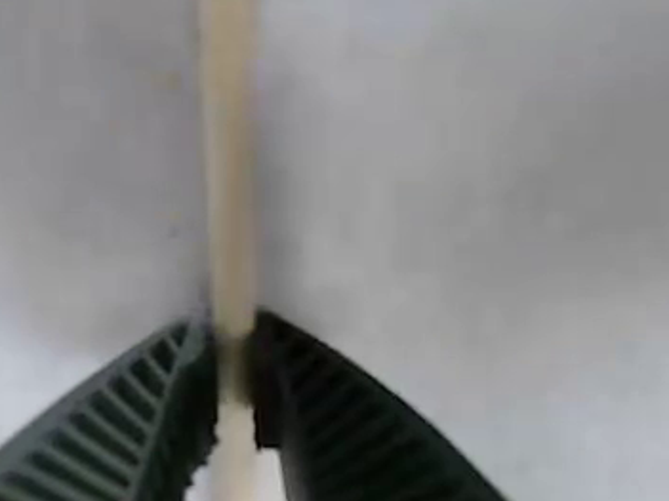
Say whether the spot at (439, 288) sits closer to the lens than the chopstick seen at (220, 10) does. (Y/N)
N
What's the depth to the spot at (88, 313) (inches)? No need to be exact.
5 inches
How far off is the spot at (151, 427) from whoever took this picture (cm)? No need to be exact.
11 centimetres
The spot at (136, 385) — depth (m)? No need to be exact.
0.11 metres
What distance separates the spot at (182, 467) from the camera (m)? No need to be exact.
0.11 metres
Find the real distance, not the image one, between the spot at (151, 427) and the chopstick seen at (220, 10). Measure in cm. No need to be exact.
6 centimetres
